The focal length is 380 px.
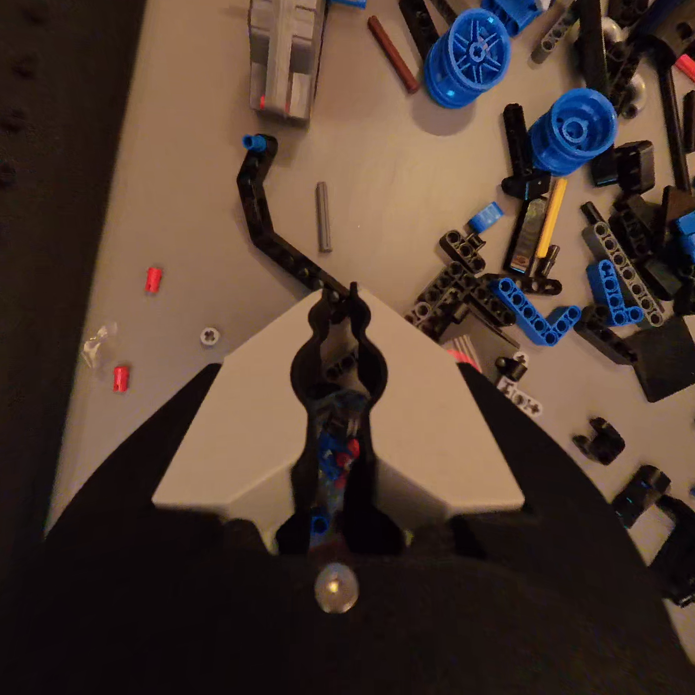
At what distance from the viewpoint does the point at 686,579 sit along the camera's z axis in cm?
17.8

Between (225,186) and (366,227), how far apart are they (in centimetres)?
6.5

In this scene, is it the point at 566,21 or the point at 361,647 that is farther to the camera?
the point at 566,21

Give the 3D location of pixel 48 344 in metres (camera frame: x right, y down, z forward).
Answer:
(-0.114, -0.002, 0.141)

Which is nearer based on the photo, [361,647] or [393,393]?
[361,647]

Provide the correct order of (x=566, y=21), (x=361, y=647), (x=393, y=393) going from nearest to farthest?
(x=361, y=647) < (x=393, y=393) < (x=566, y=21)

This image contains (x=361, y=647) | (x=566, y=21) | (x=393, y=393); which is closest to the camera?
(x=361, y=647)

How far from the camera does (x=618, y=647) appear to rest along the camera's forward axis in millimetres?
47

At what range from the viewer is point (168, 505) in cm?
6.4

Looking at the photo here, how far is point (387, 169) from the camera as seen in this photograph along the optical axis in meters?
0.170

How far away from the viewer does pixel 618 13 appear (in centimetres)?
17.5

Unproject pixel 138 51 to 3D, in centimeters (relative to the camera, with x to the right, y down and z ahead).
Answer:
(-9.2, -13.1, 15.6)

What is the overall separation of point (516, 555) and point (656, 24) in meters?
0.249

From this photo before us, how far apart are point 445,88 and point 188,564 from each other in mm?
192

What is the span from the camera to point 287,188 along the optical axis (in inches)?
6.48

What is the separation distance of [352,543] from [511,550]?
119 mm

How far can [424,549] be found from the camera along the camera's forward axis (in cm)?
5.9

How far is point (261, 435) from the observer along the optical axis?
7.6 cm

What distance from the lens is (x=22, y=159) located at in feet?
0.437

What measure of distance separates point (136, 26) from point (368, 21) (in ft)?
0.332

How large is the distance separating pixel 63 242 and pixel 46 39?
0.077 meters

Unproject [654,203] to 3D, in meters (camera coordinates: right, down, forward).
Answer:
(0.150, -0.071, 0.184)

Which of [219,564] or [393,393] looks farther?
[393,393]
